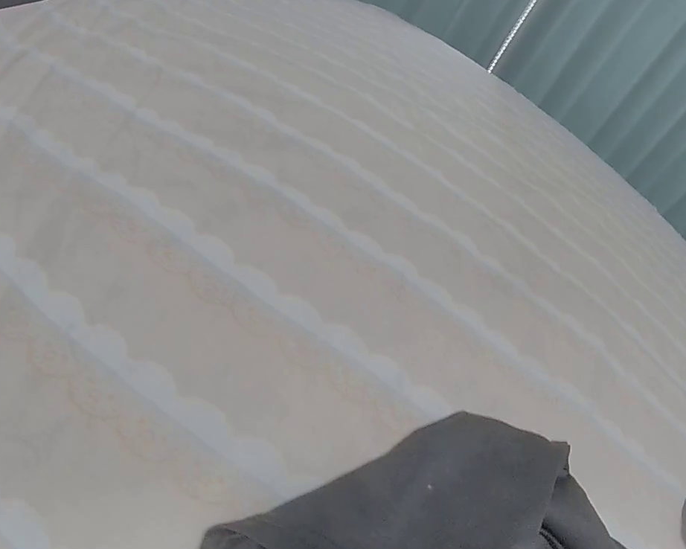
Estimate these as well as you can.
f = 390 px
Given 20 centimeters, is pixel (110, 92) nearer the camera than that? No.
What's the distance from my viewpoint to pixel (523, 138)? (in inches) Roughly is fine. About 24 inches.
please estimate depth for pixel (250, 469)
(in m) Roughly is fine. About 0.14 meters.
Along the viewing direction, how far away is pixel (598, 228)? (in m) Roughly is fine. About 0.48 meters.
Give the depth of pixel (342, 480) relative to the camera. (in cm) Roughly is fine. About 14 centimeters.
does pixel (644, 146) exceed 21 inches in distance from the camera Yes.
